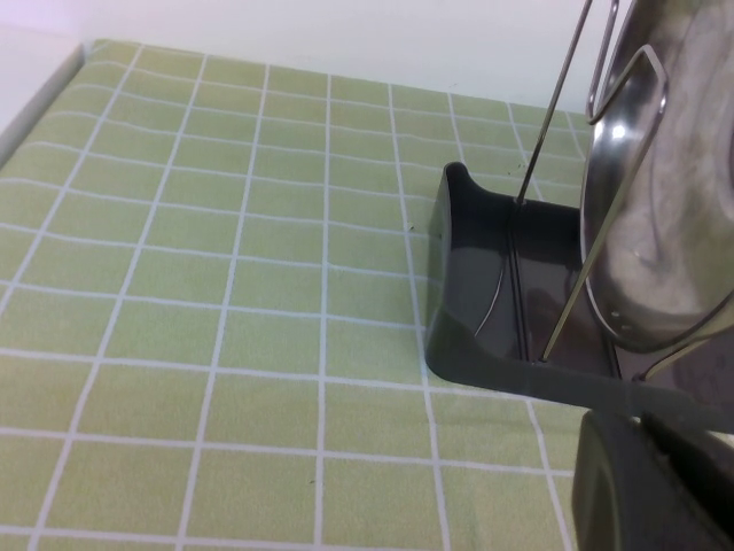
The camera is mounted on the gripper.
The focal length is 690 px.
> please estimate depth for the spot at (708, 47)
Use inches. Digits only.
13.3
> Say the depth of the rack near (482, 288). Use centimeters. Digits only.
39.6
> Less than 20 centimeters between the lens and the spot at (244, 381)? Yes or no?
no
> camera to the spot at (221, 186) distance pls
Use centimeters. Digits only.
42.7
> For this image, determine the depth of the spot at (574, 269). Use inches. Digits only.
16.7
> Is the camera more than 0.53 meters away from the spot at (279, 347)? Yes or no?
no
